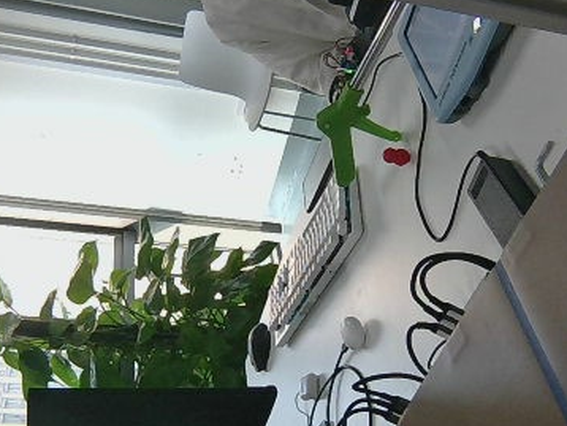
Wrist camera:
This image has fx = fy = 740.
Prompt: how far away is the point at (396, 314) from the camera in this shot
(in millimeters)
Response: Its depth is about 946 mm.

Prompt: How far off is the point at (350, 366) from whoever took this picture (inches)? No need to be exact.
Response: 42 in from the camera.

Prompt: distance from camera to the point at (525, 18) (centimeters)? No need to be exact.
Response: The point at (525, 18) sits about 43 cm away.

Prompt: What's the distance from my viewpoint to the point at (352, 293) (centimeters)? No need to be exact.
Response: The camera is 111 cm from the point at (352, 293).

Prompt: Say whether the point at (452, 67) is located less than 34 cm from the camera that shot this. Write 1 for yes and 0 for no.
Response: 0

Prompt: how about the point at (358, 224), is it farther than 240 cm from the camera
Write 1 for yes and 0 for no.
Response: 0

